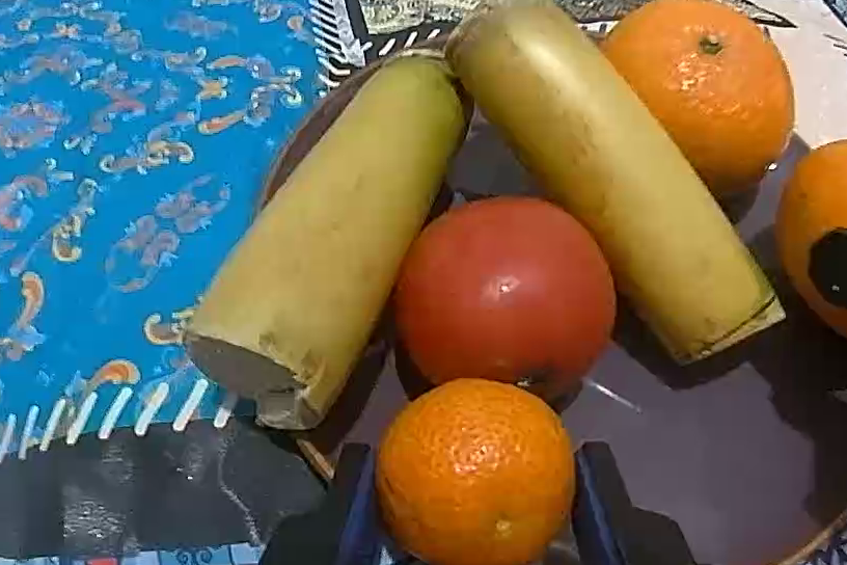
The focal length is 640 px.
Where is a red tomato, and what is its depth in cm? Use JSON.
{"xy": [504, 289], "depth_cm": 13.0}
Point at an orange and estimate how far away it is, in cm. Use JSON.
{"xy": [475, 476], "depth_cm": 10.1}
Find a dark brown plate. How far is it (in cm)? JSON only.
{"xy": [758, 444], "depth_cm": 16.1}
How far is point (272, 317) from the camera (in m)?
0.11
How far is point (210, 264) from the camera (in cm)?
16.1
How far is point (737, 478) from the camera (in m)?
0.15
